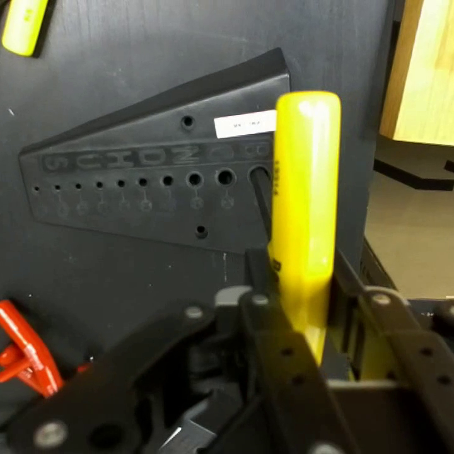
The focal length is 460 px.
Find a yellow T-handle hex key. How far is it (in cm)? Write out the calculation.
Position in the image: (309, 109)
Edge pixels: (271, 224), (334, 227)
Size in pixels = √((334 - 271)² + (227 - 224)²) = 63 px
Real size ≈ 2.0 cm
Depth = focal length · real size / size in pixels = 460 · 2.0 / 63 = 14.6 cm
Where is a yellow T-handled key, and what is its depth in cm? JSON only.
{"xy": [15, 32], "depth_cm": 29.9}
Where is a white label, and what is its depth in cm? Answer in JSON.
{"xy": [258, 122], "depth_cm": 29.7}
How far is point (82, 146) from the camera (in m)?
0.317
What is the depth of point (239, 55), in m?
0.325
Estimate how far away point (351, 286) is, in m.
0.138
